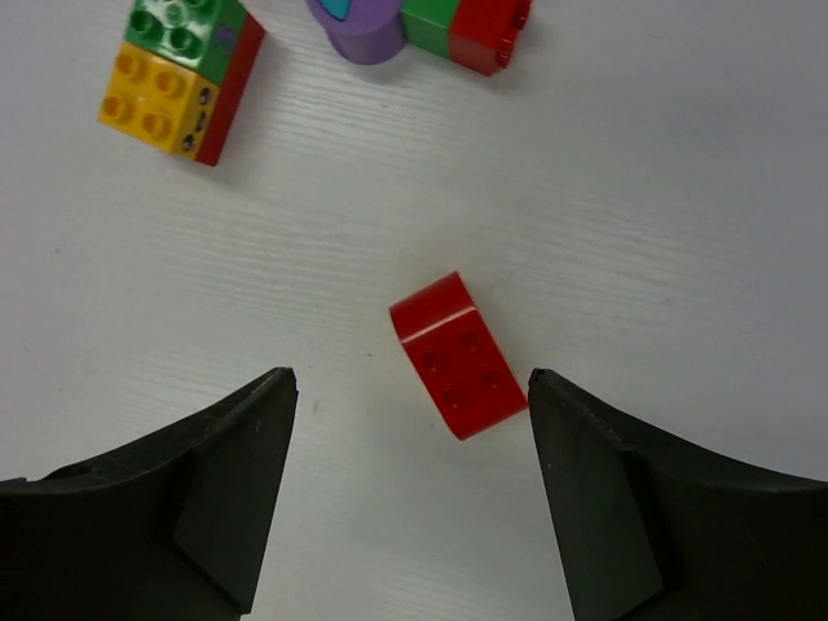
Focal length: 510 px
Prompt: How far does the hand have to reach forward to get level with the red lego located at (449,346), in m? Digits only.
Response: 0.031

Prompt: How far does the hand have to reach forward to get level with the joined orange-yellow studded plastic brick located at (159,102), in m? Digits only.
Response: 0.098

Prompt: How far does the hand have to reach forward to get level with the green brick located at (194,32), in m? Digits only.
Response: 0.113

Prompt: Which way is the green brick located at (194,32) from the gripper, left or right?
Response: left

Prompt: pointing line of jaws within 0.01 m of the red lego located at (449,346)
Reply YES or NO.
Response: NO.

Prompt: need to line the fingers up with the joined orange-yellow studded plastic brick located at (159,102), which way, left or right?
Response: left

